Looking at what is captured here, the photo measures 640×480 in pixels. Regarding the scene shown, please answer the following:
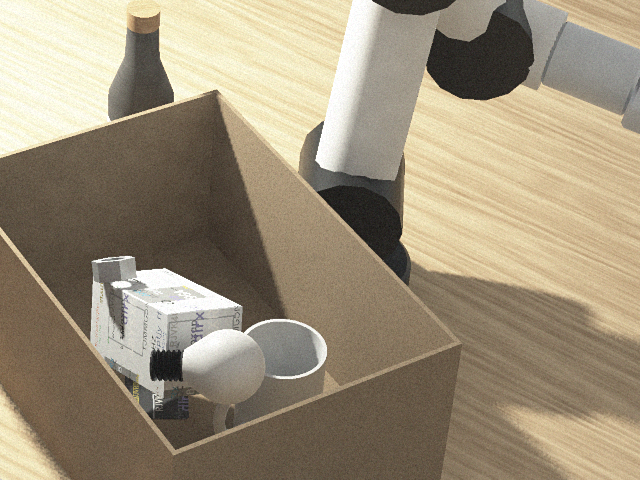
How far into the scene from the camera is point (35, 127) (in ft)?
7.037

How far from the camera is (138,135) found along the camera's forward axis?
6.239 ft

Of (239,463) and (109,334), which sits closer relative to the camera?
(239,463)

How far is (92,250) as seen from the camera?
76.95 inches

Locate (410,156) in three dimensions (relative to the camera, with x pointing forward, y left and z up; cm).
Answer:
(215.5, -9.0, 8.3)

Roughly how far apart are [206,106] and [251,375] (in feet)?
1.124

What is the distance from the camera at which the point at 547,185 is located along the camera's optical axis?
2135 millimetres

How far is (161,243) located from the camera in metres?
2.000

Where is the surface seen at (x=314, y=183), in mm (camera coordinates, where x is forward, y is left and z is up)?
(1873, 5, 49)

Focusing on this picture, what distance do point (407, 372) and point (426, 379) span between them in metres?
0.026

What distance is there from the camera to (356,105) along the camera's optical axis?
1824 millimetres

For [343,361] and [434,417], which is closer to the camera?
[434,417]

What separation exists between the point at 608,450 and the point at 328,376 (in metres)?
0.251

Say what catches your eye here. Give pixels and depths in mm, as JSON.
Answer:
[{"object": "nut", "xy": [114, 269], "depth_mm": 1765}]

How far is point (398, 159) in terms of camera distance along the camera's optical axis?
187.7cm

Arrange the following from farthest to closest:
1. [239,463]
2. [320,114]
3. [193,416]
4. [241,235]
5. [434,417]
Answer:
1. [320,114]
2. [241,235]
3. [193,416]
4. [434,417]
5. [239,463]

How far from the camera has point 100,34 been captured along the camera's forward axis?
2278mm

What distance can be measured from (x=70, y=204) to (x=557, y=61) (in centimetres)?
44.5
